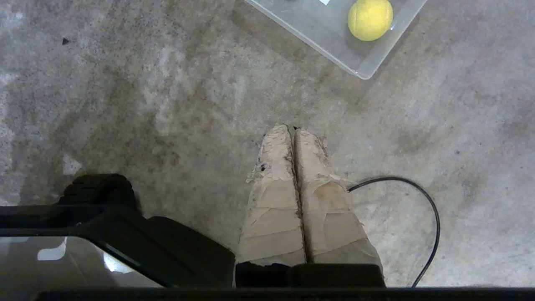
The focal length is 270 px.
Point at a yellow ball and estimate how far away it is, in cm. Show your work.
Pixel: (370, 17)
Opposite edges: (348, 20), (392, 20)
Apparent size = 392 - 348 = 44 px
Physical size ≈ 6.4 cm
Distance from the camera = focal length · physical size / apparent size = 270 · 6.4 / 44 = 39.3 cm
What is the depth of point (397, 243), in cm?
53.0
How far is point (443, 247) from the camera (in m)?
0.530
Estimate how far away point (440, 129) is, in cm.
47.8
